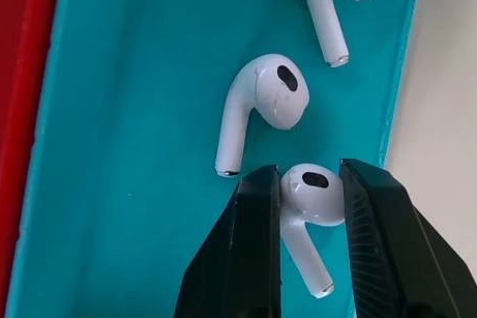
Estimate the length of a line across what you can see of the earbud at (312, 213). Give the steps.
True size: about 3.4 cm
Edges: (312, 165), (312, 294)
Size in pixels = 294 - 165 = 129 px
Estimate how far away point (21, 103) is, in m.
0.078
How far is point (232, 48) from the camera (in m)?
0.115
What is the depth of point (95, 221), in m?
0.111
